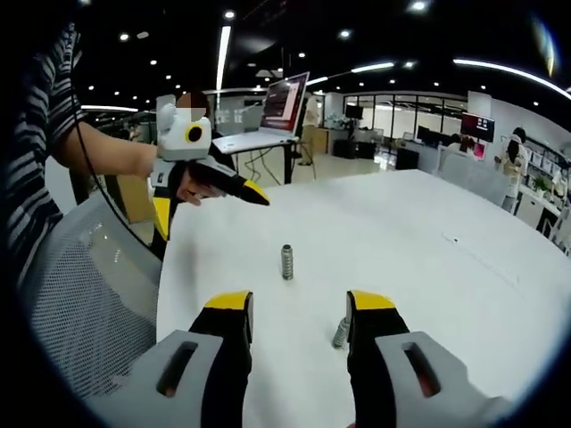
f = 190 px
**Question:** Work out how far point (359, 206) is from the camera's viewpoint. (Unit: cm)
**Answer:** around 49.4 centimetres

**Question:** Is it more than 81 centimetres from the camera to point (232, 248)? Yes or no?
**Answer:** no

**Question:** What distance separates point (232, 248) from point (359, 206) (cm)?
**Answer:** around 34.5 centimetres

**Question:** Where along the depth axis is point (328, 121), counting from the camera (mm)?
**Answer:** around 5058 millimetres

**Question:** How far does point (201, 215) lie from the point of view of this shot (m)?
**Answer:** around 0.448 metres

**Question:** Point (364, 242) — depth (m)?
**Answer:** around 0.344 metres

